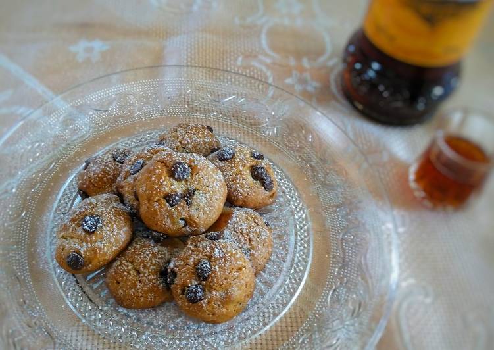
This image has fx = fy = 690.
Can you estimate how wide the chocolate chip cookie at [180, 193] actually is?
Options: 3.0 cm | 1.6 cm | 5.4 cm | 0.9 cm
5.4 cm
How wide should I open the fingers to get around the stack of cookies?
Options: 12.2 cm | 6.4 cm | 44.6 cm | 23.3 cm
12.2 cm
